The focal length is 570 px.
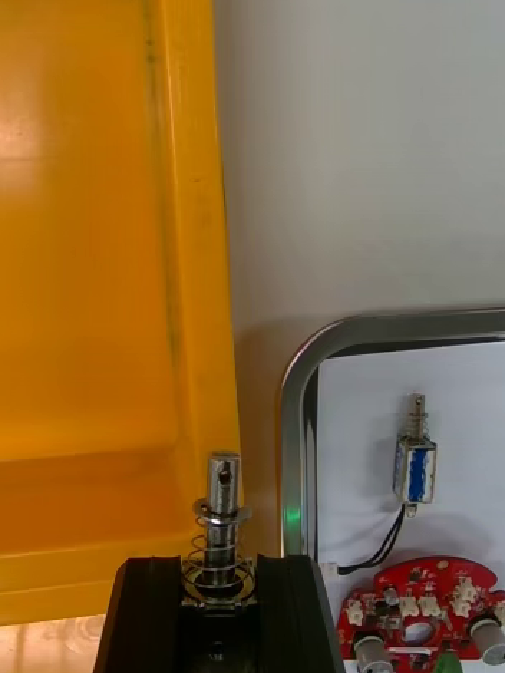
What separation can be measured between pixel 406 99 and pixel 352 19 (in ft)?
0.136

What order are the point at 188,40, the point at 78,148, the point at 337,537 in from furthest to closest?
the point at 337,537 → the point at 78,148 → the point at 188,40

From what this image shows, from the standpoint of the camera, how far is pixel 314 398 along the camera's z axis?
0.269 m

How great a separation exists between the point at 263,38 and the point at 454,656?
0.328m

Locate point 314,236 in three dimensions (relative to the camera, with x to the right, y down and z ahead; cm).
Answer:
(2.8, -4.6, 25.6)

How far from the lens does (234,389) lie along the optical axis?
198mm

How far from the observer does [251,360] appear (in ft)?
0.871

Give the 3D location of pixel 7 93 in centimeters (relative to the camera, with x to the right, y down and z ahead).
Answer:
(-10.0, -9.9, 22.0)

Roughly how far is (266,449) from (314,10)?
0.651ft

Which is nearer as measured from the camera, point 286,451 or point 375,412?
point 286,451

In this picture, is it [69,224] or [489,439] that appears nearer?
[69,224]

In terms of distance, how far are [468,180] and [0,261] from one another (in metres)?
0.213

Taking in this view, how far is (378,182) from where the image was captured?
0.834 feet

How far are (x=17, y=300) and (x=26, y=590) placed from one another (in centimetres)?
11.6

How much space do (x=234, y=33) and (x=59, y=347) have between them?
15.5cm

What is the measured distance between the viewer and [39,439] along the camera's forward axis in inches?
10.19

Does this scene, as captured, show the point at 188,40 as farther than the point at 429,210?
No

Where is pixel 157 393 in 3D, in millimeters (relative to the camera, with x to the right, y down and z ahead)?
(-44, 27, 262)

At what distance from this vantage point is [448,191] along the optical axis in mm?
260

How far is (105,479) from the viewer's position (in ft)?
0.809

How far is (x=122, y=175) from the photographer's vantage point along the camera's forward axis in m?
0.235

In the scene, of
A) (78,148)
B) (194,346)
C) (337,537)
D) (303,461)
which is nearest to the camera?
(194,346)

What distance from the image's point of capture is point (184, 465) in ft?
0.829
